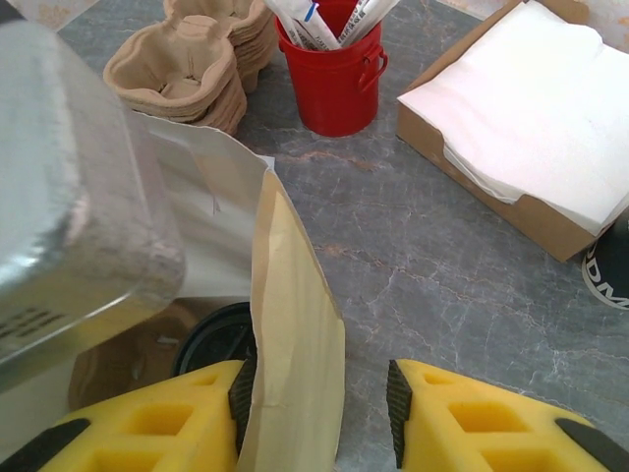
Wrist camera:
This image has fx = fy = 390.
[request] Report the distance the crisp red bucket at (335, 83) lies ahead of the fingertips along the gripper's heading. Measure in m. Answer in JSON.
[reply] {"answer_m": 0.306}
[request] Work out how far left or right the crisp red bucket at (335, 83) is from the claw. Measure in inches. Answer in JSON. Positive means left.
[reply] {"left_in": -0.6}
